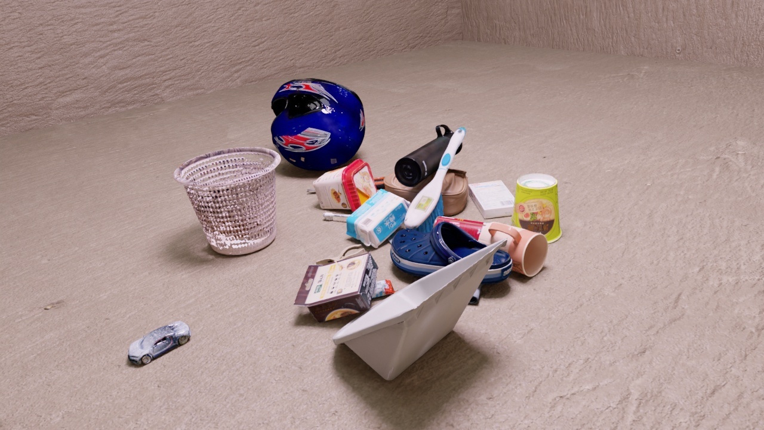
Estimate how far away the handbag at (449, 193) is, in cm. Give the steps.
Edges: (384, 188), (468, 182)
Real size across the line of sight ~ 20.5 cm
Apparent size = sqrt((468 - 384)**2 + (188 - 182)**2) = 84 px
Focal length ~ 550 px
Distance from the camera = focal length * real size / apparent size = 550 * 20.5 / 84 = 134.2 cm
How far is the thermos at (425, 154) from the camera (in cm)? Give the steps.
Edges: (398, 181), (452, 132)
Real size across the line of sight ~ 17.1 cm
Apparent size = sqrt((452 - 398)**2 + (181 - 132)**2) = 73 px
Distance from the camera = focal length * real size / apparent size = 550 * 17.1 / 73 = 128.8 cm
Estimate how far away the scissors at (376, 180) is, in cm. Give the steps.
Edges: (307, 189), (384, 183)
Real size across the line of sight ~ 21.1 cm
Apparent size = sqrt((384 - 307)**2 + (189 - 183)**2) = 77 px
Distance from the camera = focal length * real size / apparent size = 550 * 21.1 / 77 = 150.7 cm
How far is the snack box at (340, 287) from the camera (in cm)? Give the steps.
Edges: (298, 289), (375, 289)
Real size across the line of sight ~ 13.5 cm
Apparent size = 375 - 298 = 77 px
Distance from the camera = focal length * real size / apparent size = 550 * 13.5 / 77 = 96.4 cm
